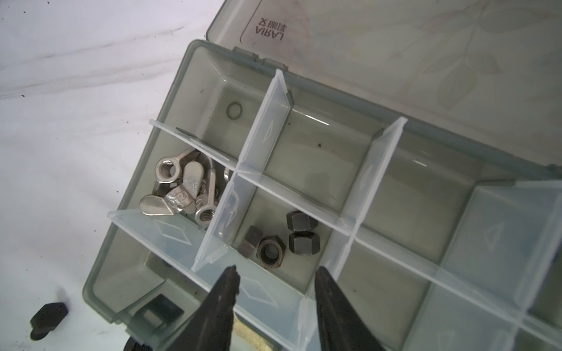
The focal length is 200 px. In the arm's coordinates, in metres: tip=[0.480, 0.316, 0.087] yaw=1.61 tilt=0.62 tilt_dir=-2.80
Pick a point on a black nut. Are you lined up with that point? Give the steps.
Black nut: at (303, 240)
Going straight down, the gripper lands at: (286, 246)
Error right in the picture ≈ 0.013 m
Error up in the picture ≈ 0.005 m
Picture right, in the arm's axes = (cos(yaw), sin(yaw)) = (cos(1.61), sin(1.61)) = (-0.039, 0.999)
Picture up, in the arm's axes = (-sin(yaw), cos(yaw)) = (-0.999, -0.039)
Move = error right * picture right + error up * picture up = 0.013 * (-0.039, 0.999) + 0.005 * (-0.999, -0.039) = (-0.006, 0.013) m
New position = tip + move = (0.480, 0.316) + (-0.006, 0.013) = (0.474, 0.329) m
Length of the move = sqrt((-0.006)^2 + 0.013^2) = 0.014 m
Lined up (within 0.02 m)? 0.014 < 0.02, so yes
